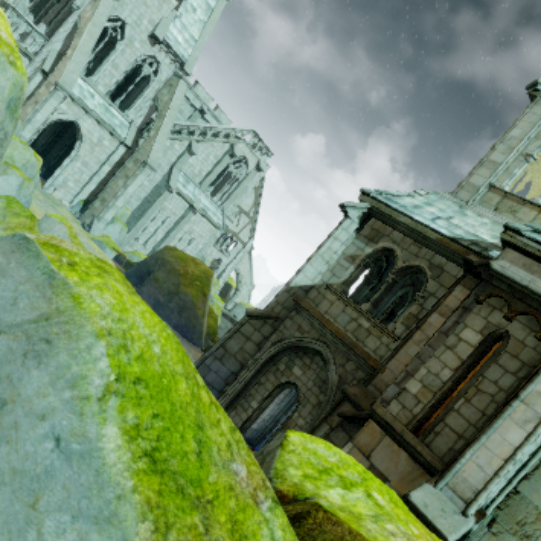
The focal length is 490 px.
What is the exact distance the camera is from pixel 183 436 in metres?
2.08

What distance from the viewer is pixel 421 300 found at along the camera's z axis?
12.5 metres

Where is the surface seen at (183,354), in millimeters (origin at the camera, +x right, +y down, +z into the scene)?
(-469, 441, 2565)

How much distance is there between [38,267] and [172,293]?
23623mm

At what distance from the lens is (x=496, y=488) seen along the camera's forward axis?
7.74 m

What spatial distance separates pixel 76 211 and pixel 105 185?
3.21m

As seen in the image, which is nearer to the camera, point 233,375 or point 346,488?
point 346,488

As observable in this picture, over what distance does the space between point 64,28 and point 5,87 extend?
28.2m

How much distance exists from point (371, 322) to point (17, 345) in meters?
11.6

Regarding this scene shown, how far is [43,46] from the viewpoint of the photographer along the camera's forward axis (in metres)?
29.6

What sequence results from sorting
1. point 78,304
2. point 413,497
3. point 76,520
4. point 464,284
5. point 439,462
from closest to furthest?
point 76,520, point 78,304, point 413,497, point 439,462, point 464,284

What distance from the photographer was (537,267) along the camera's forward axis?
928 cm

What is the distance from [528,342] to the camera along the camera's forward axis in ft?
29.6

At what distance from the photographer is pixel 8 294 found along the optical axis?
6.73 feet

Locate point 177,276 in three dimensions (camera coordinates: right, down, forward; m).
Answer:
(-5.15, 0.30, 26.24)

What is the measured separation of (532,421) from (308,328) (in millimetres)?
6688

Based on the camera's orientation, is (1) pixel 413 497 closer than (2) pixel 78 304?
No

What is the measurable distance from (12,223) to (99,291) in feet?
60.4

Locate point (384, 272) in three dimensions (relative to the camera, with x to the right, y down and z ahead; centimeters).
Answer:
(368, 2, 1637)

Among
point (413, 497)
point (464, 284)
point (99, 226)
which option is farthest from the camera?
point (99, 226)

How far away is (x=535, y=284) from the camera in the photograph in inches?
359

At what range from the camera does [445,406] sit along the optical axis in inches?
363

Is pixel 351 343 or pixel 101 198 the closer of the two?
pixel 351 343
